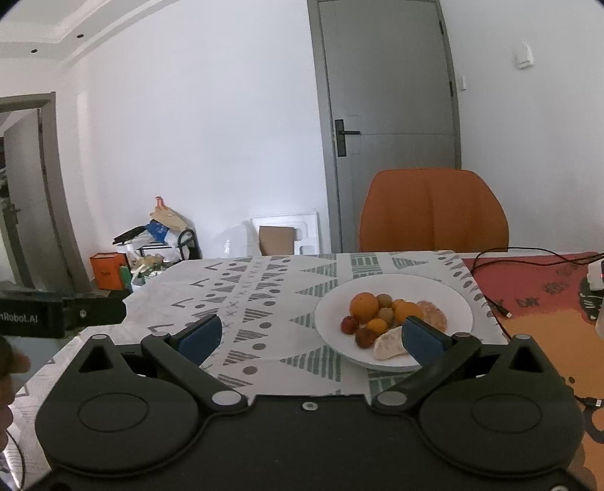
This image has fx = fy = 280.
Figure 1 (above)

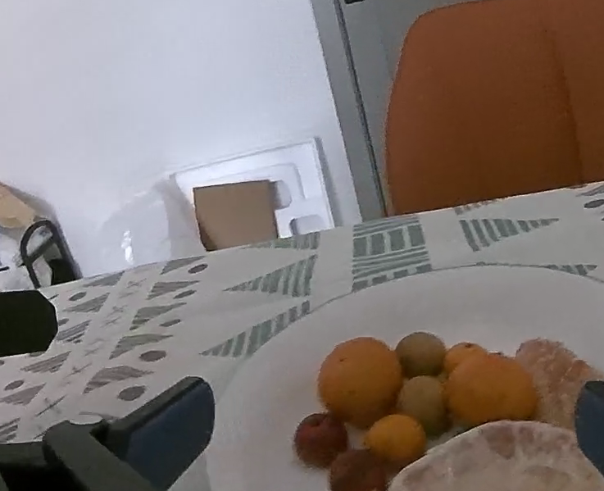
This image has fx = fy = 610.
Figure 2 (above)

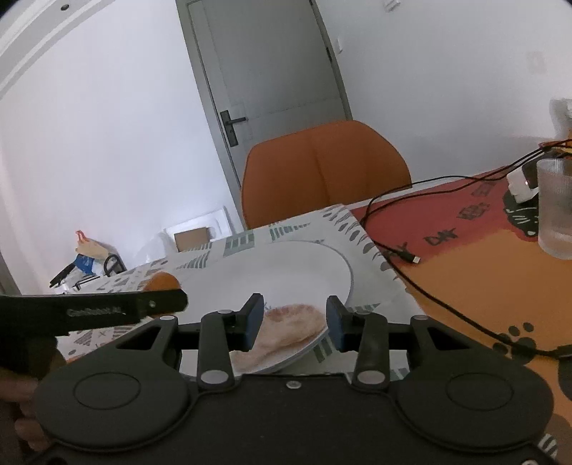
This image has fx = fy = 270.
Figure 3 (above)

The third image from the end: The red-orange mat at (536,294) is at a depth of 15 inches.
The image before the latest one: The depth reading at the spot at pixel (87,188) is 74 inches.
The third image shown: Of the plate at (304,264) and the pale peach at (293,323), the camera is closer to the pale peach.
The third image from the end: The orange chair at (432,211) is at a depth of 32 inches.
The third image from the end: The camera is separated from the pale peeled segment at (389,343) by 12 inches.
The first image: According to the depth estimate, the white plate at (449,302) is 14 inches from the camera.
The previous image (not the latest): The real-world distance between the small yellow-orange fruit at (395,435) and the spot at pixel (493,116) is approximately 21 inches.
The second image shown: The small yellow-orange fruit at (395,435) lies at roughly 10 inches from the camera.
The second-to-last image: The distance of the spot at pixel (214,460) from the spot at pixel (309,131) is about 60 inches.
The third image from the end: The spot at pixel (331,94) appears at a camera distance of 61 inches.
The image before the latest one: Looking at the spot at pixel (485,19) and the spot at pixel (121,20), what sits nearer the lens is the spot at pixel (485,19).
